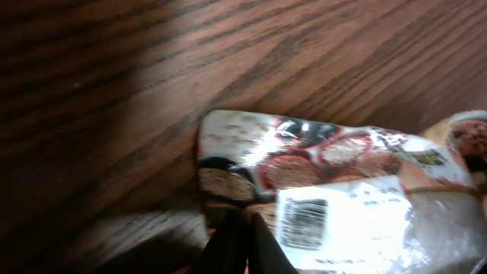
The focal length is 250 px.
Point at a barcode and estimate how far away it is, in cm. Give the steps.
Position in the image: (303, 221)
Edge pixels: (300, 248), (305, 200)
Apparent size = √((305 - 300)² + (248 - 200)²) = 48 px
Real size ≈ 2.0 cm
Distance from the camera = focal length · real size / apparent size = 250 · 2.0 / 48 = 10.4 cm
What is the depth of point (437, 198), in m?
0.108
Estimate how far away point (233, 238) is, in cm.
7.3
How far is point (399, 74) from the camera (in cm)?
11.7
